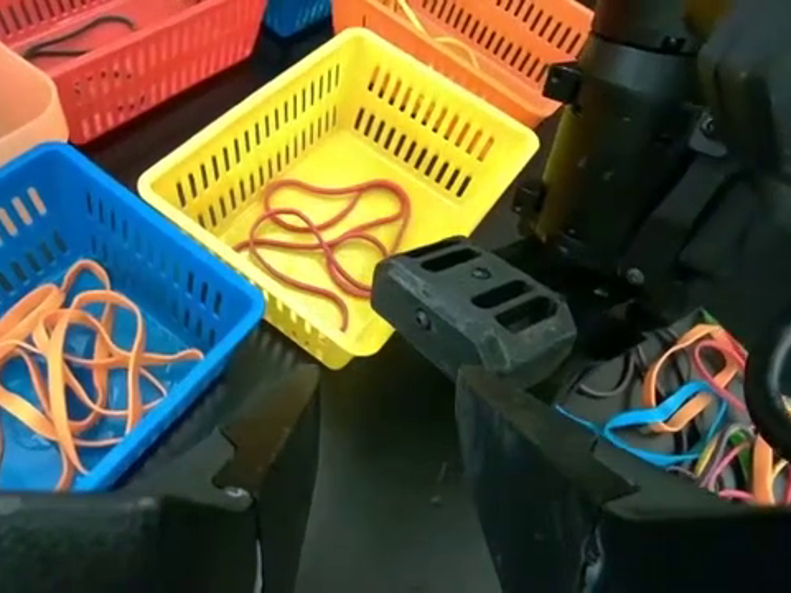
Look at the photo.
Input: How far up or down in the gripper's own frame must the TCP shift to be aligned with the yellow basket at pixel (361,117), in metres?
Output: up by 0.051
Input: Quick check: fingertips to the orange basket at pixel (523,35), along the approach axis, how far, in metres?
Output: 0.288
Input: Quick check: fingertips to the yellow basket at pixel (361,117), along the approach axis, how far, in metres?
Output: 0.221
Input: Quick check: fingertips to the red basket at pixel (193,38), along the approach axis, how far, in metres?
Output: 0.210
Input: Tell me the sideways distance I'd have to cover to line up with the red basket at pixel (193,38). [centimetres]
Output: left by 8.1
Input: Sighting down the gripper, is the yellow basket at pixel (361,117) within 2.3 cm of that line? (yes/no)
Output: no
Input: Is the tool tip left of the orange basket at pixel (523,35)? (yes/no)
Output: yes
